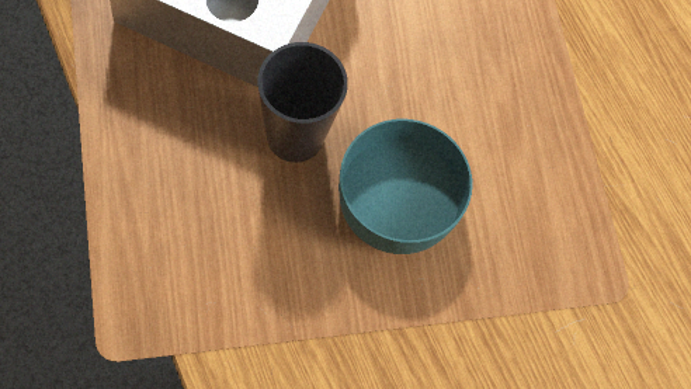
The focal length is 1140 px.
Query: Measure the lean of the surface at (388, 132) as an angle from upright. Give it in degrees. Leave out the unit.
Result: 5
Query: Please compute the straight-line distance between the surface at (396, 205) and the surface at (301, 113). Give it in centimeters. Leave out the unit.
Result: 11.1
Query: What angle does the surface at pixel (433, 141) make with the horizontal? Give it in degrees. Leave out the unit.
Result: 85
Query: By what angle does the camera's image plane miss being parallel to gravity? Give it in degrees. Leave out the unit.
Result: 69
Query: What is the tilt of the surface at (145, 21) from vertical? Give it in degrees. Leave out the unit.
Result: 0
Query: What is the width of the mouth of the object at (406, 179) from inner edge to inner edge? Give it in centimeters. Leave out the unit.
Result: 9.9
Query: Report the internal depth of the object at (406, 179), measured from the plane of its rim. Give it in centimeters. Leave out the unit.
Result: 3.3
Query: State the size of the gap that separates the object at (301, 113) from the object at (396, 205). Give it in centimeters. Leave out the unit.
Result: 2.0
